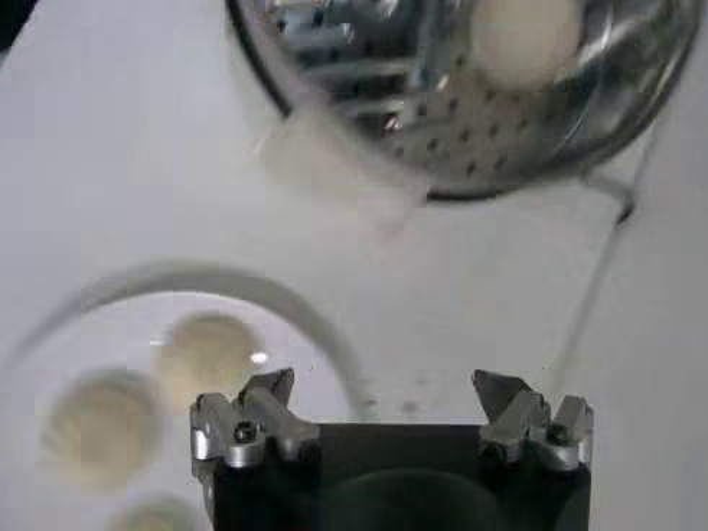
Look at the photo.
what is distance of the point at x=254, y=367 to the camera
roughly 17 inches
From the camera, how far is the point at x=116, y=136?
roughly 16 inches
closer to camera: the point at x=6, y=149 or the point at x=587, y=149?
the point at x=587, y=149
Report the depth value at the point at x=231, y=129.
roughly 17 inches
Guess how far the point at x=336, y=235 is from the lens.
roughly 18 inches
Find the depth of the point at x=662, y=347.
roughly 22 inches
